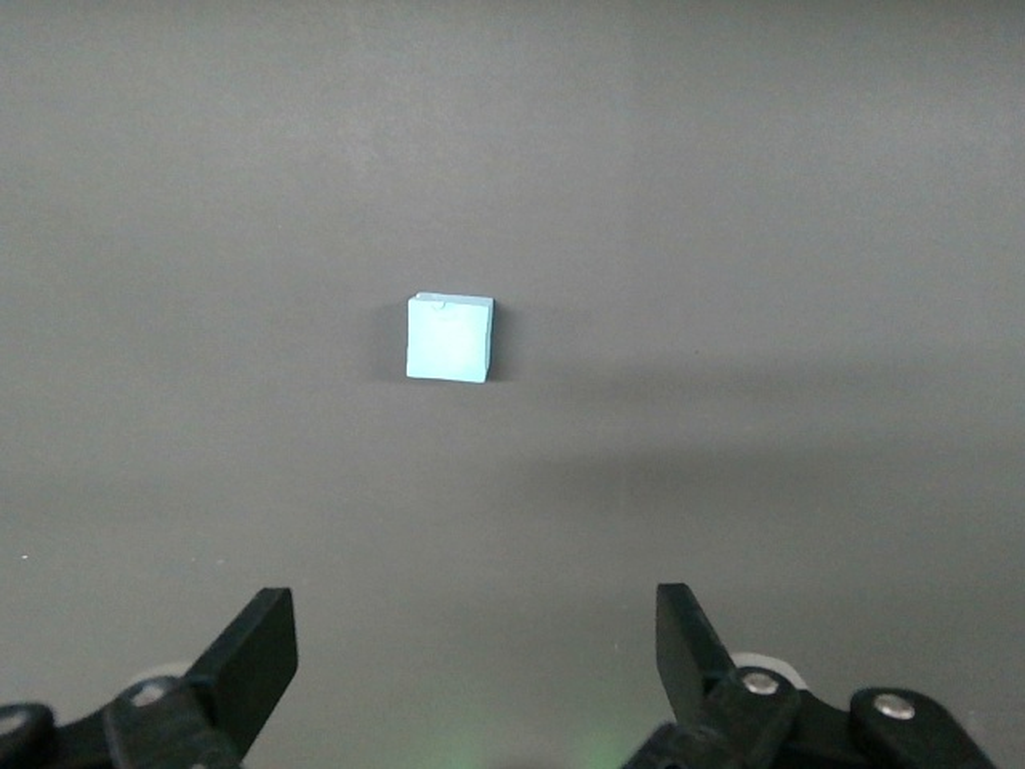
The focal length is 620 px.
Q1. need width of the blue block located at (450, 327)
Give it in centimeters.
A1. Approx. 6.2 cm

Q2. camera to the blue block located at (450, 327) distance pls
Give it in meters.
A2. Approx. 0.470 m

